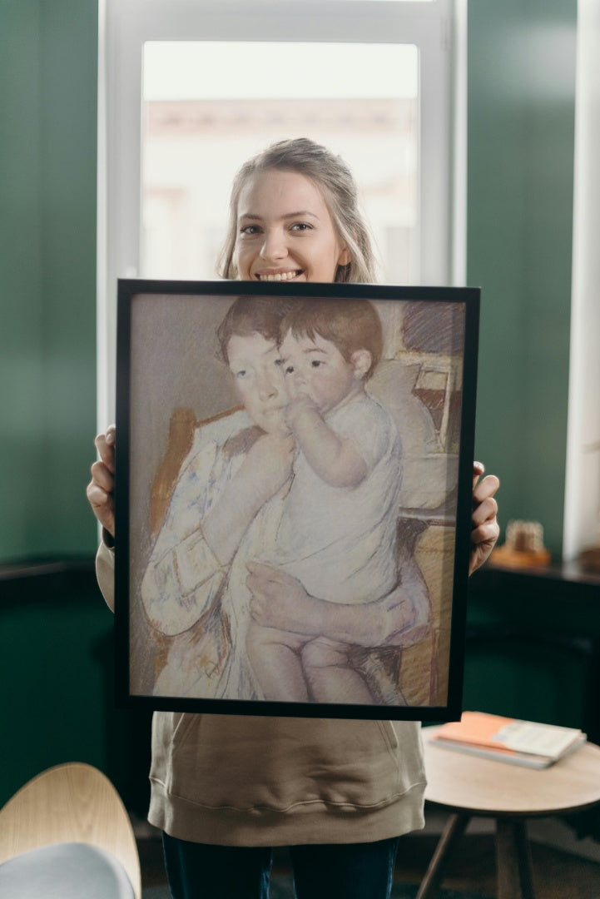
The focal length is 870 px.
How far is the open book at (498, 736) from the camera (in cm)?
195.5
